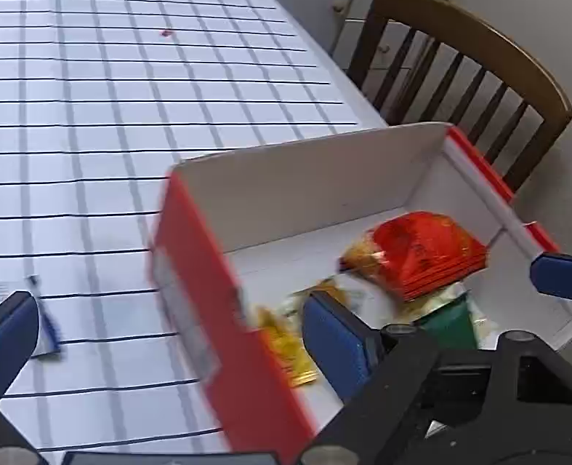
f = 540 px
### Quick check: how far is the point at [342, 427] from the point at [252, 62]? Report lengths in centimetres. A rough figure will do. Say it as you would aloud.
sixty-two centimetres

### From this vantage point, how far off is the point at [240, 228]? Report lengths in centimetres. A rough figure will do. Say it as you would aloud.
forty-three centimetres

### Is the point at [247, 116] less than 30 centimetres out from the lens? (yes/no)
no

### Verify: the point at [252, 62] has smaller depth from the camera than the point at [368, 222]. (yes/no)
no

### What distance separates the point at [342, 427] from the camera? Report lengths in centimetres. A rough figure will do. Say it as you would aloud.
seven centimetres

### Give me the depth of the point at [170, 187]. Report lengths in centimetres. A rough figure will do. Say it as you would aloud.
thirty-three centimetres

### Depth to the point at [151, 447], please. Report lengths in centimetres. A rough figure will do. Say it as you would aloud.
thirty-two centimetres

